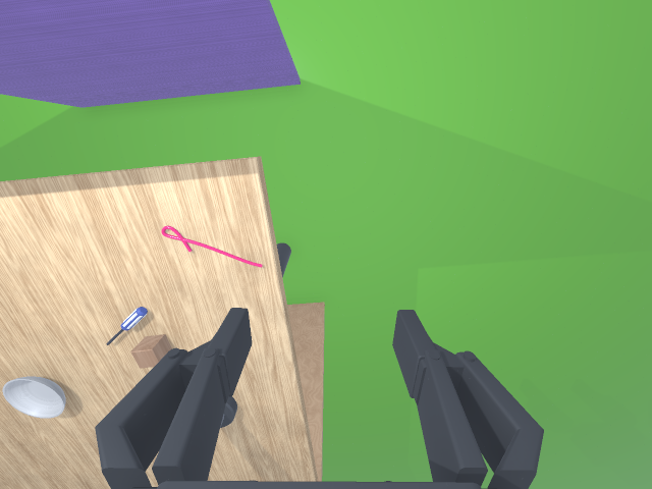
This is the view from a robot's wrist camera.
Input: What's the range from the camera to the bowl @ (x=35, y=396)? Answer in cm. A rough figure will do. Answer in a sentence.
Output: The distance from the camera to the bowl @ (x=35, y=396) is 49 cm.
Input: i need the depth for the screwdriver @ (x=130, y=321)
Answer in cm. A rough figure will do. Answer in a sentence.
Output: The screwdriver @ (x=130, y=321) has a depth from the camera of 41 cm.
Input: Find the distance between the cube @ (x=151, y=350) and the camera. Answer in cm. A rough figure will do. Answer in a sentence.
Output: The distance between the lens and the cube @ (x=151, y=350) is 40 cm.
